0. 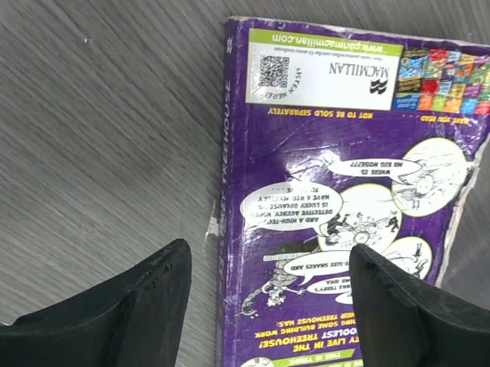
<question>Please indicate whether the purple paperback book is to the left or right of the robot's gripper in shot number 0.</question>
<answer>right</answer>
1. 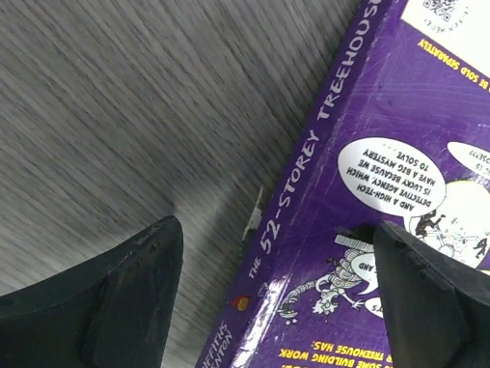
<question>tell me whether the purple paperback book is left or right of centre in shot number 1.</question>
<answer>right</answer>
